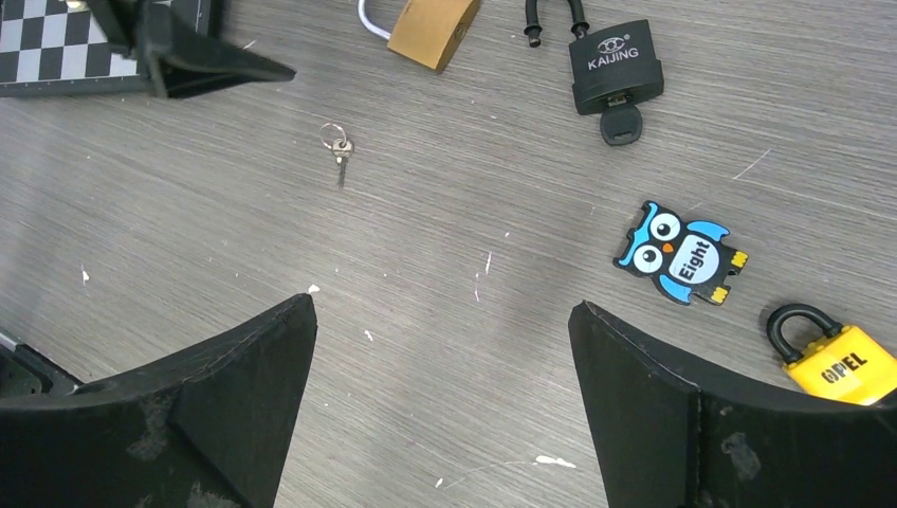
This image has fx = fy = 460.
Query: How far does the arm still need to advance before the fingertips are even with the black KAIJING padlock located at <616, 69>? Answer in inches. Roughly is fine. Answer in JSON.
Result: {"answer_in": 8}
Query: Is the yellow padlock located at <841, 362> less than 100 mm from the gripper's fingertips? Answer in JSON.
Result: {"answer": false}
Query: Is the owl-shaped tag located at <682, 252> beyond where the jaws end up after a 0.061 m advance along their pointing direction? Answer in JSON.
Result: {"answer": true}
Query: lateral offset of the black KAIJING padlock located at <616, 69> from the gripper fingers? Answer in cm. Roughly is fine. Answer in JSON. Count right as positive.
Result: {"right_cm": 11}
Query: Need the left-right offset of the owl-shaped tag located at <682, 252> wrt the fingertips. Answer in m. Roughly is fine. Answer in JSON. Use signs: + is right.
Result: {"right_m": 0.15}
